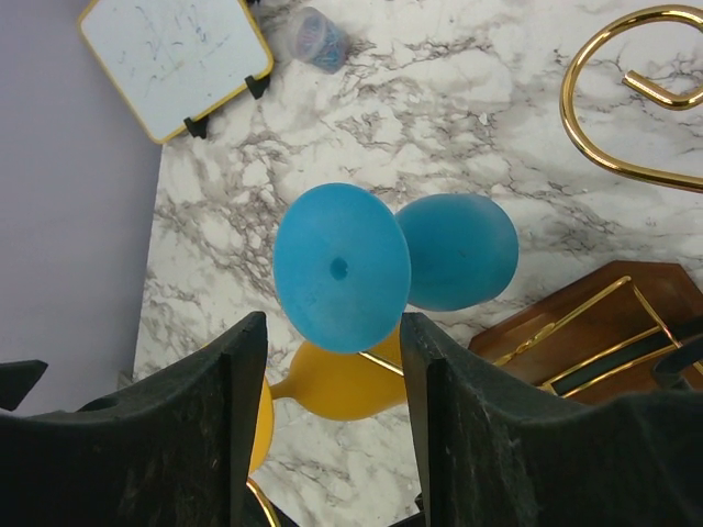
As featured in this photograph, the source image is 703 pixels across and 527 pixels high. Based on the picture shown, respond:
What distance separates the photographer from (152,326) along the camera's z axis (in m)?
0.811

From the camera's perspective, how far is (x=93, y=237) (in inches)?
30.42

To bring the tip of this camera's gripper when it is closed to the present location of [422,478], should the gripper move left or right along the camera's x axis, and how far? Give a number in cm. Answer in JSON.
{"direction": "right", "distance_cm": 2.5}

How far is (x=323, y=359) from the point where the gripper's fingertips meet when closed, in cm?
15.8

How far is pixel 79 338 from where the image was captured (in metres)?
0.801

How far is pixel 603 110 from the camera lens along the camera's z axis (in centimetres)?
36.9

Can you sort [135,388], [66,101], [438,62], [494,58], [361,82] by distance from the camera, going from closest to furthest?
[135,388] → [494,58] → [438,62] → [361,82] → [66,101]

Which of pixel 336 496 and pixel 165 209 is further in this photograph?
pixel 165 209

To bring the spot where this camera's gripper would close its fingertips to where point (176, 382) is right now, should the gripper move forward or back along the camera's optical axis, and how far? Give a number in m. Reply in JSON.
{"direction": "back", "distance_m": 0.064}

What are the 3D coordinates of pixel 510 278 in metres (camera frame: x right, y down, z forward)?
(0.109, 0.009, 0.301)

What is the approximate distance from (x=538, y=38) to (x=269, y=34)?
38.0 cm

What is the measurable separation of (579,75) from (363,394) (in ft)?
1.089

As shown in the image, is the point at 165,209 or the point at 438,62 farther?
the point at 165,209

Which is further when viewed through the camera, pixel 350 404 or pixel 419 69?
pixel 419 69

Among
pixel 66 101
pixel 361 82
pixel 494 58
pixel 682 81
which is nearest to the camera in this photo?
pixel 682 81

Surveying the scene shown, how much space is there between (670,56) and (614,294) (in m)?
0.195

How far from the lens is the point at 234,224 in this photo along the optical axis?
663 millimetres

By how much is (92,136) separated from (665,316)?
0.833 meters

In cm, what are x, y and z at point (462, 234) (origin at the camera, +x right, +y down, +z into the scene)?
(6.5, -1.8, 25.5)

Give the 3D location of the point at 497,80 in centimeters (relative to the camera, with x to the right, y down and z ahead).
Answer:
(14.1, -18.2, 42.3)

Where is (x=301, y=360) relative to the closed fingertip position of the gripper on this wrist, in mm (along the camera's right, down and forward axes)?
(-29, 48, 153)

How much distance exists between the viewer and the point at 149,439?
0.060 m

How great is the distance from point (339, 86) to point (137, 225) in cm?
51.6

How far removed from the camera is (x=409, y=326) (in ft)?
0.425

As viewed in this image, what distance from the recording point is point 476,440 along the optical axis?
0.216ft

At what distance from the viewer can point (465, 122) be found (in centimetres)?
44.3

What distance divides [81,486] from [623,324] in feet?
1.292
